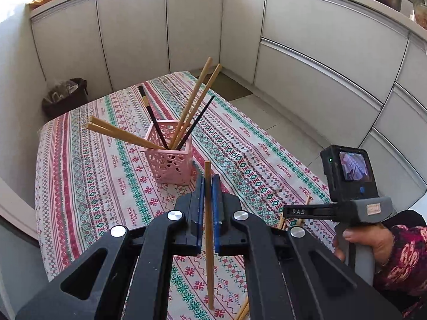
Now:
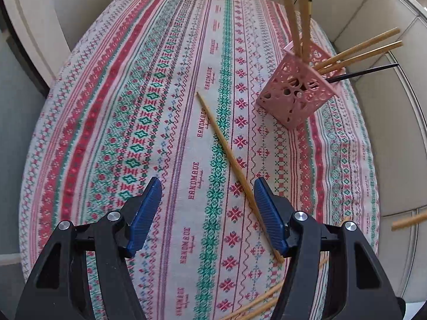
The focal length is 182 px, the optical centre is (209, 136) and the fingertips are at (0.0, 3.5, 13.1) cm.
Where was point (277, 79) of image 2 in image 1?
[153, 165]
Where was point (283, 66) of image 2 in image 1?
[149, 157]
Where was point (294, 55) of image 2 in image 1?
[148, 150]
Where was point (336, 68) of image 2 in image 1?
[183, 128]
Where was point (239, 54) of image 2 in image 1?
[133, 155]
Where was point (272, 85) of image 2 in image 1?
[154, 169]
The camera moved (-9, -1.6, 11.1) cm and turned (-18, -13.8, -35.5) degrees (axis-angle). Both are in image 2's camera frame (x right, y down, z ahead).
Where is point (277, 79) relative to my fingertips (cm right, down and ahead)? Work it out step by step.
Match in image 1: (153, 165)
Lens distortion: too large to triangulate
Depth by eye ~ 20.5 cm
Right of the camera ~ 8.3 cm
Down from the camera ~ -6.9 cm
From the fingertips = (right, down, depth) - fingertips = (8.3, -6.9, 20.5) - (0.0, 3.5, 13.1) = (8.3, -10.4, 7.4) cm
If I closed now, would that point be between the fingertips? no
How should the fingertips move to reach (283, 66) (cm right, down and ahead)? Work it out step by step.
Match in image 1: (149, 157)
Lens distortion: too large to triangulate
Depth by eye ~ 18.4 cm
Right of the camera ~ 8.4 cm
Down from the camera ~ -7.9 cm
From the fingertips = (right, down, depth) - fingertips = (8.4, -7.9, 18.4) - (0.0, 3.5, 13.1) = (8.4, -11.4, 5.3) cm
If I closed now, would that point be between the fingertips? no
